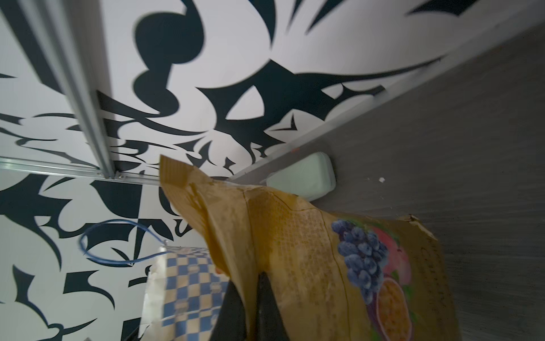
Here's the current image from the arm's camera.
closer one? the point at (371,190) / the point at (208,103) point at (371,190)
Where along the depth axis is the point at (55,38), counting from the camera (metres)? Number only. 0.209
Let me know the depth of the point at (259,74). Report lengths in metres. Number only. 0.299
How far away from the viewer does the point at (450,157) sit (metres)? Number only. 0.222
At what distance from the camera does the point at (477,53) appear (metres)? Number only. 0.229
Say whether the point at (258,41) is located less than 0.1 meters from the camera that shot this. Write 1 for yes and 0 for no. 0
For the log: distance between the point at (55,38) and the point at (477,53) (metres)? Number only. 0.484
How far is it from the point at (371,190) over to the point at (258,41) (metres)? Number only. 0.261
